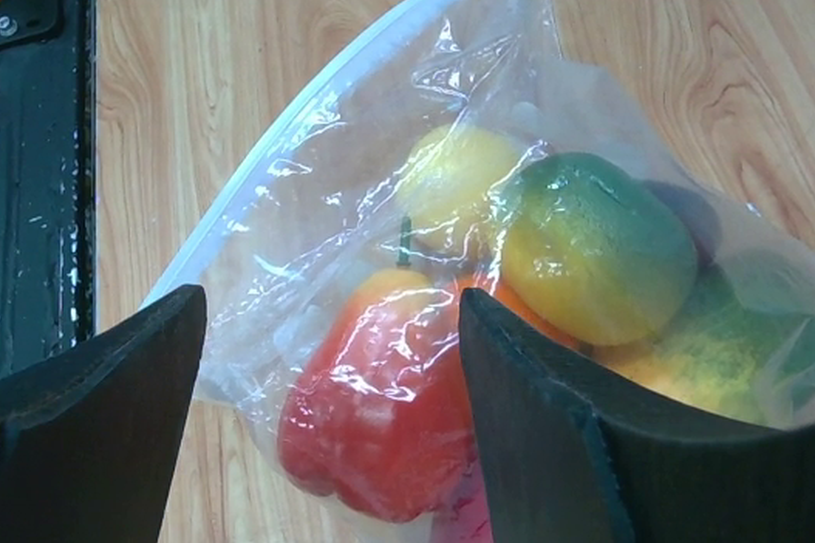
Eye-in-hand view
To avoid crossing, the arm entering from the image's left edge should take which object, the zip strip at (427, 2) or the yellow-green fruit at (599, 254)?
The zip strip.
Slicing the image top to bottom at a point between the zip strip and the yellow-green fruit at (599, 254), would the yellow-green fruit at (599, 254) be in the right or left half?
Right.
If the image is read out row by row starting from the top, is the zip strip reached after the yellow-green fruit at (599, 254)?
No.
